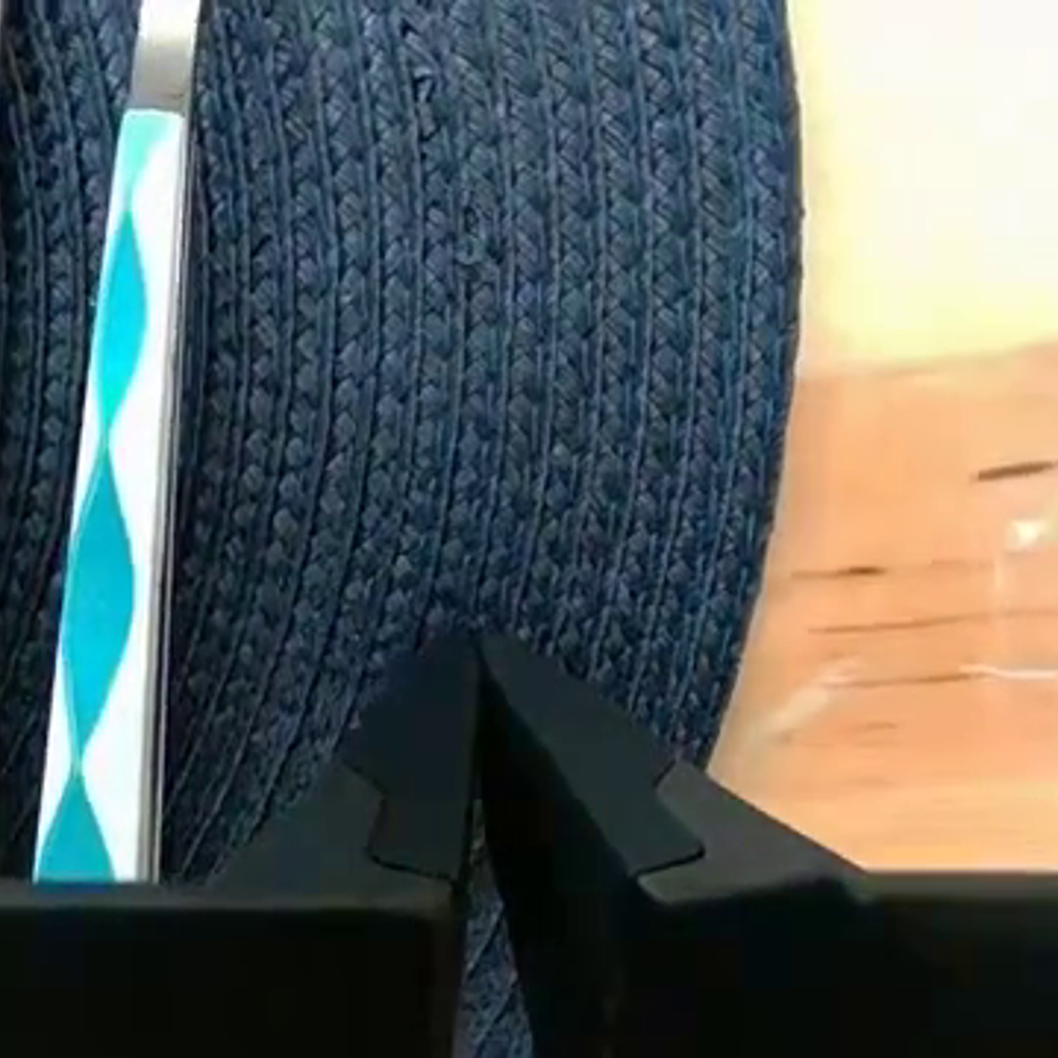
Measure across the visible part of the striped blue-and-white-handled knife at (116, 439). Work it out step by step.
True span ≈ 1.1 cm
Endpoints: (81, 438), (175, 443)
Span in pixels = √((175 − 81)² + (443 − 438)²) = 94 px
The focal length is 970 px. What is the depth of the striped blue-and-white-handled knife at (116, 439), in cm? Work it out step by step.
Depth = focal length × true span ÷ span in pixels = 970 × 1.1 ÷ 94 = 11.4 cm
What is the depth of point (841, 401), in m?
0.10
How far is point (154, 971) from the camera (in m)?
0.04
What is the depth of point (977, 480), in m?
0.10
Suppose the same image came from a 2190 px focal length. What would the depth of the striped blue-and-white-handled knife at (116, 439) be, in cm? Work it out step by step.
Depth = focal length × true span ÷ span in pixels = 2190 × 1.1 ÷ 94 = 25.6 cm
